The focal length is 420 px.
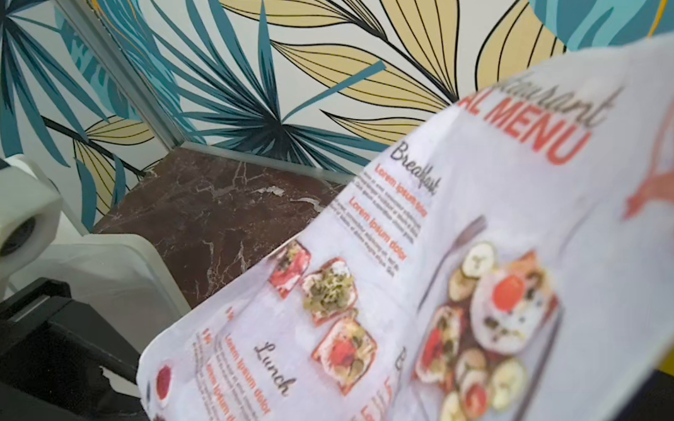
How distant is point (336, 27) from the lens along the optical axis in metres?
0.469

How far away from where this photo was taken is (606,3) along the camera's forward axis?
0.306 meters

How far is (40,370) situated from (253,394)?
0.460 ft

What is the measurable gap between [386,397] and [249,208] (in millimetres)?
542

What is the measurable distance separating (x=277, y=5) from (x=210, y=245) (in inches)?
11.51

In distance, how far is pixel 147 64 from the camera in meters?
0.751

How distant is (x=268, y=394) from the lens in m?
0.130

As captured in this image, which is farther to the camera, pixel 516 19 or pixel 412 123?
pixel 412 123

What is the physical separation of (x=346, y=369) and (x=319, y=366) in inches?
0.41

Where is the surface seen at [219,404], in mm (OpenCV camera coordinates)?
(-38, 60, 139)

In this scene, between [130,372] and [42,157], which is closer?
[130,372]

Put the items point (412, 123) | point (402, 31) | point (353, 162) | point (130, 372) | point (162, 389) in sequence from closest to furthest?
point (162, 389), point (130, 372), point (402, 31), point (412, 123), point (353, 162)

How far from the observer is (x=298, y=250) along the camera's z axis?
0.531ft

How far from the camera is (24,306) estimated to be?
224 mm

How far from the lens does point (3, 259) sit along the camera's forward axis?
172 mm

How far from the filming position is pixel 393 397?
0.101m

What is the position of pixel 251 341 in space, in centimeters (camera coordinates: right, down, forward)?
(-2.9, 4.3, 14.9)

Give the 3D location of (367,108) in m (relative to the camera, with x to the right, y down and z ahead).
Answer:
(0.040, -0.110, 0.519)

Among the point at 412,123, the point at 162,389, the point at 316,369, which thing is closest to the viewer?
the point at 316,369

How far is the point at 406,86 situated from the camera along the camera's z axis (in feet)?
1.516

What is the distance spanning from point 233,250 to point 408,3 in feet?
1.143

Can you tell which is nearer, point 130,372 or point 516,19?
point 130,372

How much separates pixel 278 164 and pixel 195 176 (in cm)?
15.1
